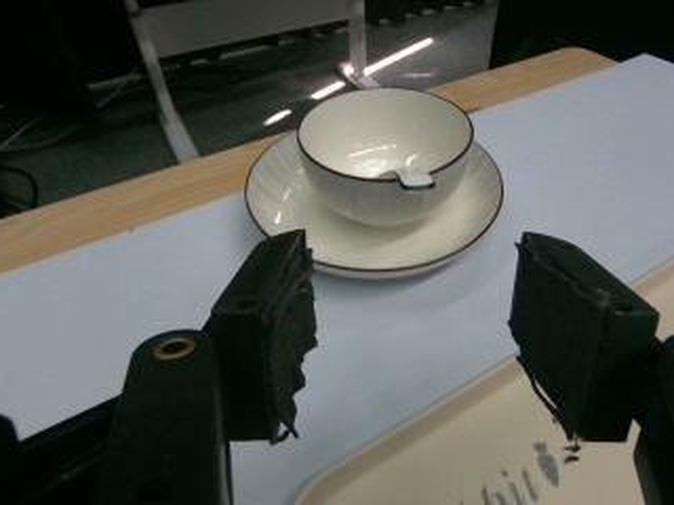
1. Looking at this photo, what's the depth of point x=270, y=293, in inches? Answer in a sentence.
Looking through the camera, point x=270, y=293 is about 3.2 in away.
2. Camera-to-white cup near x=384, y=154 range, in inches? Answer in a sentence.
Seen from the camera, the white cup near x=384, y=154 lies at a depth of 13.6 in.
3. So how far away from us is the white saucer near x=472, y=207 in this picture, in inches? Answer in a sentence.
The camera is separated from the white saucer near x=472, y=207 by 12.6 in.
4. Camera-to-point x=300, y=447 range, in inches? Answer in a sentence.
In camera coordinates, point x=300, y=447 has a depth of 9.0 in.
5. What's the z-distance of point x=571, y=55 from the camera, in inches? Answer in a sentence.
By my estimate, point x=571, y=55 is 22.6 in from the camera.
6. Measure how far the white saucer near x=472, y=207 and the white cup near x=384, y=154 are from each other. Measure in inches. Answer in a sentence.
In the real scene, the white saucer near x=472, y=207 and the white cup near x=384, y=154 are separated by 3.1 in, point to point.
